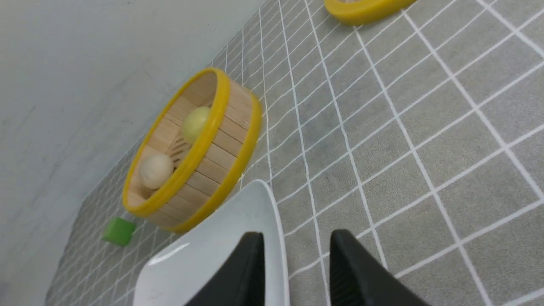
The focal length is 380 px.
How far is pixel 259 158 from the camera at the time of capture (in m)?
0.44

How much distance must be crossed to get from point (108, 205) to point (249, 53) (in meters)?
0.43

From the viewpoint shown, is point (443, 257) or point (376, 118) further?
point (376, 118)

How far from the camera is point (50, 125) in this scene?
78.1cm

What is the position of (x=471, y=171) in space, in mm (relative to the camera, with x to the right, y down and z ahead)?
(124, 8, 239)

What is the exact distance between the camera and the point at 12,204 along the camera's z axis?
2.819ft

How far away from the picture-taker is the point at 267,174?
0.41 meters

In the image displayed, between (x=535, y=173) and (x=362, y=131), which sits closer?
(x=535, y=173)

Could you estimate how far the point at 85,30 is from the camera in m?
0.69

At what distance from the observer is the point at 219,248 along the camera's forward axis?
381 millimetres

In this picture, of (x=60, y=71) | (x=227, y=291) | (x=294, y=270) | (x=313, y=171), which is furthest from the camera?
(x=60, y=71)

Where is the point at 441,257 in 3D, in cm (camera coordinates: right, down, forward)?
(10.1, 5.9, 22.9)

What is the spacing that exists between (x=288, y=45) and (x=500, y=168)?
14.09 inches

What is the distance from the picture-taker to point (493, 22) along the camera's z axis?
280 mm

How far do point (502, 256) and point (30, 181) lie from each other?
90.7 centimetres

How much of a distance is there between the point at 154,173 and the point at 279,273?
0.746ft

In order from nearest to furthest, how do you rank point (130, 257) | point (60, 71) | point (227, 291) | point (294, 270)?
point (227, 291)
point (294, 270)
point (130, 257)
point (60, 71)

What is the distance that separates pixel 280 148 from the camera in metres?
0.42

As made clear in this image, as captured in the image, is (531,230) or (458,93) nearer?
(531,230)

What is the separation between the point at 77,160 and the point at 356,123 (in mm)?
703

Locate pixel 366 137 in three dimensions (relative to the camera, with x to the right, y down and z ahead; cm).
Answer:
(8.0, -1.7, 32.4)

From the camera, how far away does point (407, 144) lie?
0.943 ft

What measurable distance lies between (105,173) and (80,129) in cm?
12.2
